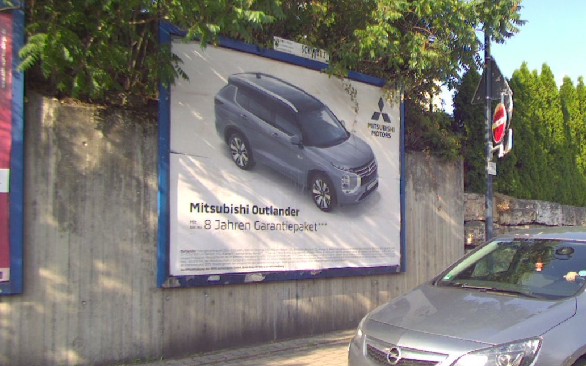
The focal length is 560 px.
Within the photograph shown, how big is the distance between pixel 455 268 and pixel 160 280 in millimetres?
3122

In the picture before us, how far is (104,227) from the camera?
6063mm

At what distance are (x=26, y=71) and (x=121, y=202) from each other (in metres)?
1.60

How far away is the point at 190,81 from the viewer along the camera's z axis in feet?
21.4

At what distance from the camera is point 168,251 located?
244 inches

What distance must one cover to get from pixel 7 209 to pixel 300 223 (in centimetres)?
312

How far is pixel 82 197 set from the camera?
19.9ft

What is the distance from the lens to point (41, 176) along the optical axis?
598 cm

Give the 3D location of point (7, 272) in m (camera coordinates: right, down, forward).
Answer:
(-2.70, 0.83, 5.79)

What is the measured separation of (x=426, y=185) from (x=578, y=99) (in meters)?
6.94

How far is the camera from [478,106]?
34.4 ft

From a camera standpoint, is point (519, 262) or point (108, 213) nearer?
point (519, 262)

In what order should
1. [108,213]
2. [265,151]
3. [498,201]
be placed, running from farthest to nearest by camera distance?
[498,201] > [265,151] > [108,213]

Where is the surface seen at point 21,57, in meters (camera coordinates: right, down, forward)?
(-2.56, -1.14, 5.88)

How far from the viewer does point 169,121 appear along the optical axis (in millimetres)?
6322

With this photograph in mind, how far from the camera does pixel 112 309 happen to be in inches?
236

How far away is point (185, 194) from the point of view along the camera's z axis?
21.0ft

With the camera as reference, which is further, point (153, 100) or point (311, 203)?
point (311, 203)

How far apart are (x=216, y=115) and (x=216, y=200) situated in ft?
3.06

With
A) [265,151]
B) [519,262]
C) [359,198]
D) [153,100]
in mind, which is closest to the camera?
[519,262]

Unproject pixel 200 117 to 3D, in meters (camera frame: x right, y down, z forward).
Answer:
(-1.01, -0.70, 6.57)

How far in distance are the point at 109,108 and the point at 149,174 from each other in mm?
752

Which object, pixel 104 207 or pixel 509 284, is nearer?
pixel 509 284
